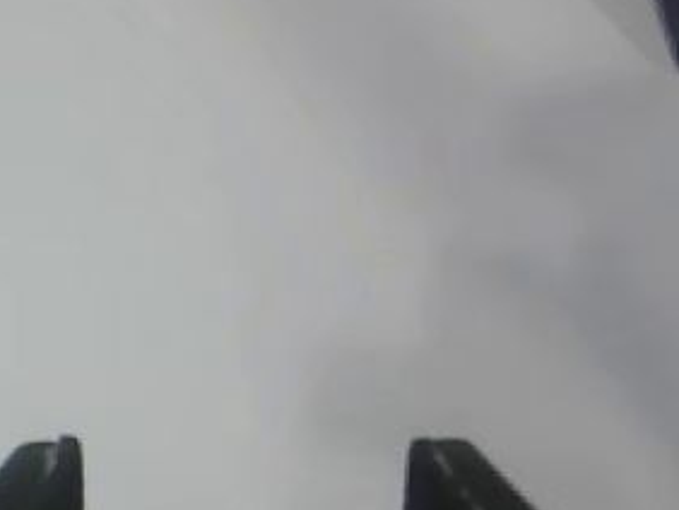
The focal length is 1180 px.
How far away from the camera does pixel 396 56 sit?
13.87 inches

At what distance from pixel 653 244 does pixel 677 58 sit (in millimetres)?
68

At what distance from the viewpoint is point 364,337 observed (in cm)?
29.4

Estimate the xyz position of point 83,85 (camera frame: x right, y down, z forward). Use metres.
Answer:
(-0.074, -0.049, 0.333)

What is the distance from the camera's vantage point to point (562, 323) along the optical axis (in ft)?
0.993

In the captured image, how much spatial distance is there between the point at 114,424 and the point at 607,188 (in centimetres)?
14.9

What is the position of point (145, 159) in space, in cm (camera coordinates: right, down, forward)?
(-5.3, -2.6, 31.9)

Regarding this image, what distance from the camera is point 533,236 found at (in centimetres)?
31.8

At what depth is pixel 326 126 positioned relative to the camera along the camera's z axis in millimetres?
333

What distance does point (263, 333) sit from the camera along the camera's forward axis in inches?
11.49

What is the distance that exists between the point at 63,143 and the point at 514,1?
0.148 meters

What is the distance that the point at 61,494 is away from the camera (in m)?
0.104

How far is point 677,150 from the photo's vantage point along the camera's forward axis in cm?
34.1

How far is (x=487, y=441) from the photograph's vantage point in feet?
0.923

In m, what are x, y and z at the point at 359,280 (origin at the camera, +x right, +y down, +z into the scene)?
(0.005, 0.006, 0.304)

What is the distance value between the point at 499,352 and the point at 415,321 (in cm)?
2.2

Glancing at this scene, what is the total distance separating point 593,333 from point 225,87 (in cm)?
12.2

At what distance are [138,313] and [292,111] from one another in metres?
0.080
